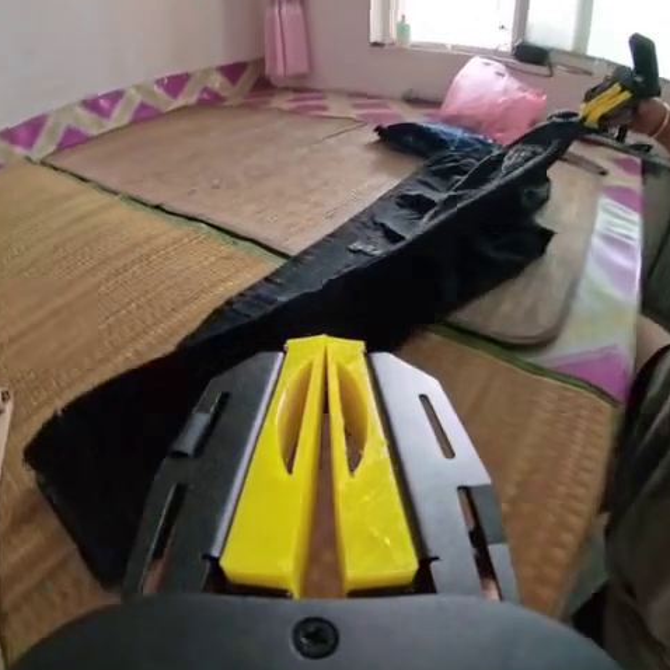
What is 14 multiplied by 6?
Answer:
84
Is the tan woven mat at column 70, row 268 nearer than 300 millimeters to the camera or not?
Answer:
nope
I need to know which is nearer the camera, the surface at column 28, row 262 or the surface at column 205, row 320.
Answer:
the surface at column 205, row 320
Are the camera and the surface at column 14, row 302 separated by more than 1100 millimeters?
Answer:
nope
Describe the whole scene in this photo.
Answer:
A gripper with yellow fingers is in the foreground, near a long piece of black fabric stretched across tan woven mats. At the far end, a person's hand holds another yellow and black gripper by the fabric. Behind it are a pink plastic bag, a dark bundle and a bright window.
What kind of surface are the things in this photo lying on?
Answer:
They are lying on tan woven mats spread over a surface with a purple and white pattern.
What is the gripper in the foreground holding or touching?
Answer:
Its yellow fingers are at the edge of the black fabric, but it isn't clear whether they are gripping it.
